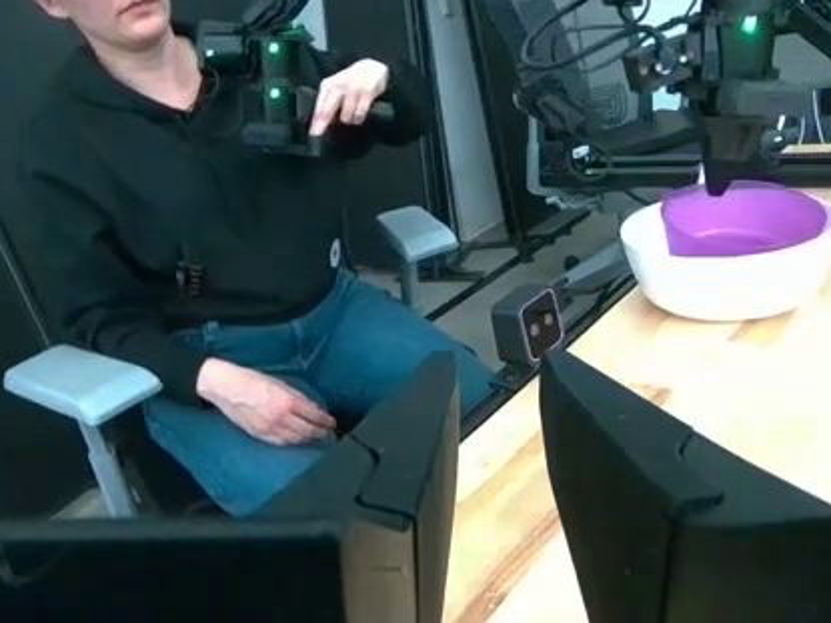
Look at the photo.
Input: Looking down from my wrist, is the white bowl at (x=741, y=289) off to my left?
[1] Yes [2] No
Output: 2
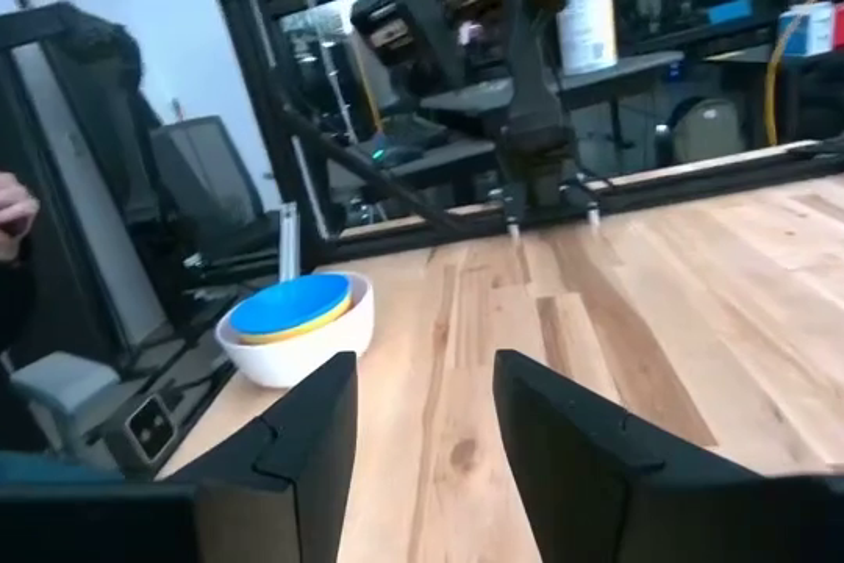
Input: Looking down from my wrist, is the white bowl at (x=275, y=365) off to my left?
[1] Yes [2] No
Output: 1
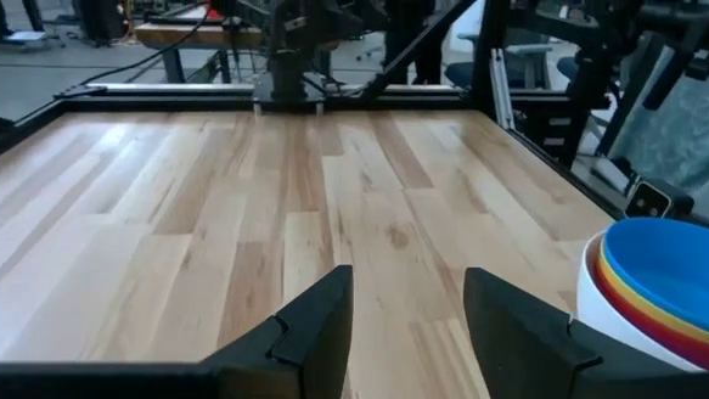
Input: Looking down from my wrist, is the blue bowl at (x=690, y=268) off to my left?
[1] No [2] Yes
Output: 1
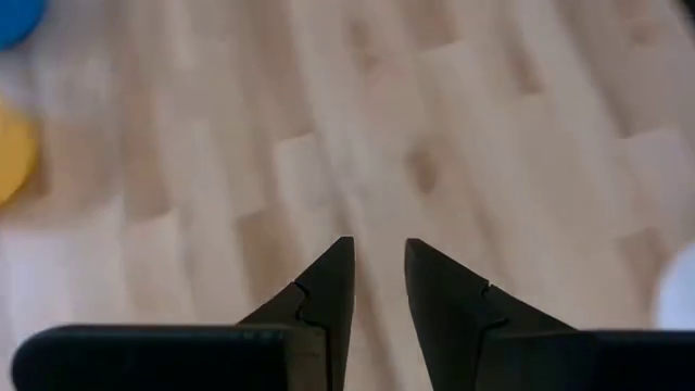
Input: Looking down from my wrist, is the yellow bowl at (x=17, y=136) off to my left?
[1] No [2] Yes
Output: 2
